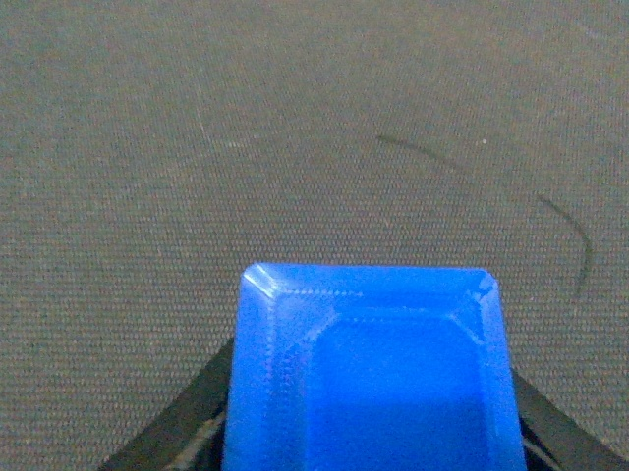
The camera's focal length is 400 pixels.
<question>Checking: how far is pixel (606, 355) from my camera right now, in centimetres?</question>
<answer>12.7 centimetres</answer>
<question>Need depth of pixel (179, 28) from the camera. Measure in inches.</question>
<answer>7.7 inches</answer>
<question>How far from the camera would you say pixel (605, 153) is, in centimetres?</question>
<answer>16.8 centimetres</answer>
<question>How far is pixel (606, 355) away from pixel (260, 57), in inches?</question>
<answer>7.3 inches</answer>
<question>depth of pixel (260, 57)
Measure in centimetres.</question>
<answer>18.9 centimetres</answer>
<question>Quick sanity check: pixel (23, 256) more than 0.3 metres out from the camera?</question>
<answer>no</answer>
